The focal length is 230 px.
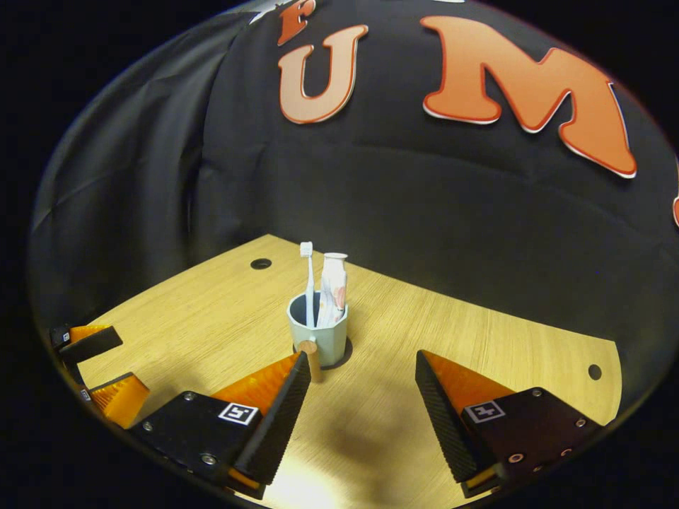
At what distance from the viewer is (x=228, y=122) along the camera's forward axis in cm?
56.4

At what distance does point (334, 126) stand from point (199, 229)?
592mm

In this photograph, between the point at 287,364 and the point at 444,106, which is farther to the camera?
the point at 444,106

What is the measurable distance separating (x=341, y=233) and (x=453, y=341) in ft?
1.282

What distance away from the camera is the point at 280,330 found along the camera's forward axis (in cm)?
41.0

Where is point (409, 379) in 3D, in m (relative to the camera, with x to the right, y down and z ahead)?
(0.110, 0.229, 0.302)

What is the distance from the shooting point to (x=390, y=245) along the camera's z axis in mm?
518

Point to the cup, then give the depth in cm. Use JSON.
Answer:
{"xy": [322, 331], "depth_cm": 26.5}

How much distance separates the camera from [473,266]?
0.419 m

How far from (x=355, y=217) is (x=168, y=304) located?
549 millimetres

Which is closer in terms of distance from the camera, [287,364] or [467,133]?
[287,364]

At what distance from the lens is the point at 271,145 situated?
1.883ft

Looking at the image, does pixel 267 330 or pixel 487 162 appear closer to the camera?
pixel 487 162

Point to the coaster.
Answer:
[347, 351]

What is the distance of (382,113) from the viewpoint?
37.3 cm

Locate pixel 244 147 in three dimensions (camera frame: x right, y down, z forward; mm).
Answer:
(-315, -392, 610)

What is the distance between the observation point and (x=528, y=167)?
0.859 feet

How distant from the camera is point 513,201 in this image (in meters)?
0.312

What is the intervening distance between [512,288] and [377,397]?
0.377 meters
